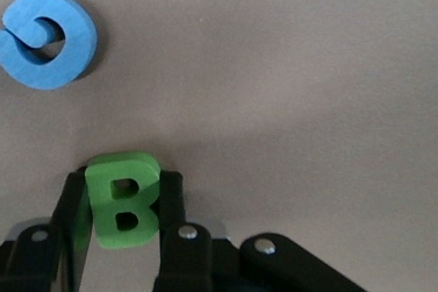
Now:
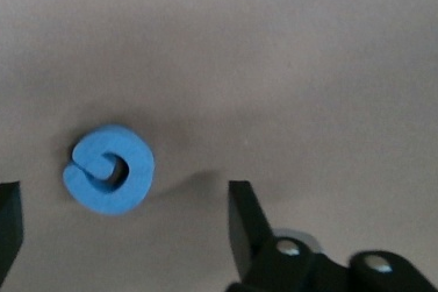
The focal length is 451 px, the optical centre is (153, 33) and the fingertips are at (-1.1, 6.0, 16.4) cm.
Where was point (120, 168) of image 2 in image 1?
[55, 38]
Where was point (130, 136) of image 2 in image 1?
[71, 2]
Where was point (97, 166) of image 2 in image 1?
[28, 32]
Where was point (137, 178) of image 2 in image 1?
[74, 49]
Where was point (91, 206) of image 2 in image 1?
[21, 78]
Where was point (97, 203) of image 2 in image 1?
[28, 74]
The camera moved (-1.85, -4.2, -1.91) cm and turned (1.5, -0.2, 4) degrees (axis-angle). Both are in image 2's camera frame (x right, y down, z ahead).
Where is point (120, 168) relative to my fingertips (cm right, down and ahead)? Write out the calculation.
Match in image 1: (55, 38)
Lens distortion: small
With the camera's turn undone = (55, 38) rotated by (-1.5, 0.2, -4) degrees = (58, 57)
Disparity in y = 57 − 168 = -111 px
Pixels from centre = 57 − 33 = 24 px
Depth = (focal length × move down − pixels from centre × move ahead) ÷ disparity = (451 × (-4.2) − 24 × (-1.91)) ÷ (-111) = (-1894.2 − (-45.84)) ÷ (-111) = -1848.36 ÷ (-111) = 16.7 cm
Right of the camera = (x − centre x) × depth ÷ focal length = (120 − 153) × 16.7 ÷ 451 = -1.2 cm
Down from the camera = (y − centre y) × depth ÷ focal length = (168 − 33) × 16.7 ÷ 451 = 5.0 cm
Offset = (right, down, depth) − fingertips = (-1.2, 5.0, 16.7) − (-1.1, 6.0, 16.4) = (-0.1, -1.0, 0.3) cm
Between the fingers? yes
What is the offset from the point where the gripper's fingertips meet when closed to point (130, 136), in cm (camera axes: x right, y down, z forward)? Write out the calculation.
Match in image 1: (71, 2)
Lens distortion: small
With the camera's turn undone = (71, 2) rotated by (-1.5, 0.2, -4) degrees = (71, 20)
Disparity in y = 20 − 136 = -116 px
Pixels from centre = 20 − 33 = -13 px
Depth = (focal length × move down − pixels from centre × move ahead) ÷ disparity = (451 × (-4.2) − (-13) × (-1.91)) ÷ (-116) = (-1894.2 − 24.83) ÷ (-116) = -1919.03 ÷ (-116) = 16.5 cm
Right of the camera = (x − centre x) × depth ÷ focal length = (130 − 153) × 16.5 ÷ 451 = -0.8 cm
Down from the camera = (y − centre y) × depth ÷ focal length = (136 − 33) × 16.5 ÷ 451 = 3.8 cm
Offset = (right, down, depth) − fingertips = (-0.8, 3.8, 16.5) − (-1.1, 6.0, 16.4) = (0.3, -2.2, 0.1) cm
Between the fingers? no
